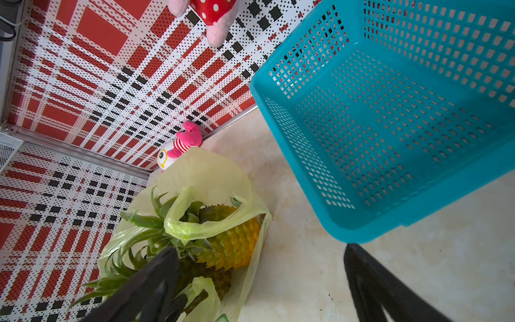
Lining my fingers up with the basket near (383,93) takes a sideways move of 21.4 centimeters to the right.
The axial distance from the jaws to the basket is 26.7 centimeters.
